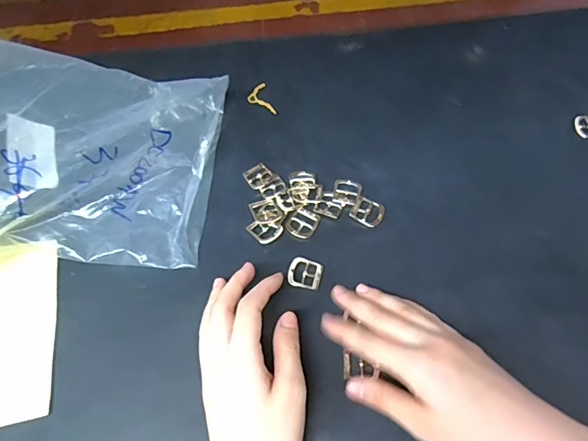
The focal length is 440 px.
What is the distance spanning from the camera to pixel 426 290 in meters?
0.356

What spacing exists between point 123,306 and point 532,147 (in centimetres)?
39.6

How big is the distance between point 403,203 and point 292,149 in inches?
4.82

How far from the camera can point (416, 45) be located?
493 mm

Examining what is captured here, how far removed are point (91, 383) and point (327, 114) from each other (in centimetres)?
32.4

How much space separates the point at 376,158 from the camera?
42.3 cm

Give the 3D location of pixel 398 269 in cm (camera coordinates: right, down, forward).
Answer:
(8.8, 4.1, 36.6)

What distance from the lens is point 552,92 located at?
44.4 cm

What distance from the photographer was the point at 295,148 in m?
0.439

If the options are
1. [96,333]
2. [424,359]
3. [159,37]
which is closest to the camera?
[424,359]

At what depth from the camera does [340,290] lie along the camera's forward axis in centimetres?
35.3

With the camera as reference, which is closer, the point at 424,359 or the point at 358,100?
the point at 424,359

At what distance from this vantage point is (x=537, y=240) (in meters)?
0.367

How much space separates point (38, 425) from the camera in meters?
0.317

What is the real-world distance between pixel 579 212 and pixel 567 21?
25.8 cm

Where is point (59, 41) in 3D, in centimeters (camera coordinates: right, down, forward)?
(-86.3, -65.9, 160.8)

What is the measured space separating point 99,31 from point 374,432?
1.722m

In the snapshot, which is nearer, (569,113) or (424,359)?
(424,359)

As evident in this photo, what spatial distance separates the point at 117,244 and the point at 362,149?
244 mm

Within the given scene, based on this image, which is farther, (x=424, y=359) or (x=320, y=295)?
(x=320, y=295)

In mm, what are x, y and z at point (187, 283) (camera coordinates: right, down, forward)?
(-89, 53, 366)

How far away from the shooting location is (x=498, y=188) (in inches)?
15.46

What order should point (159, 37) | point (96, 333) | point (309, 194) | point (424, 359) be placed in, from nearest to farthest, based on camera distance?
point (424, 359)
point (96, 333)
point (309, 194)
point (159, 37)
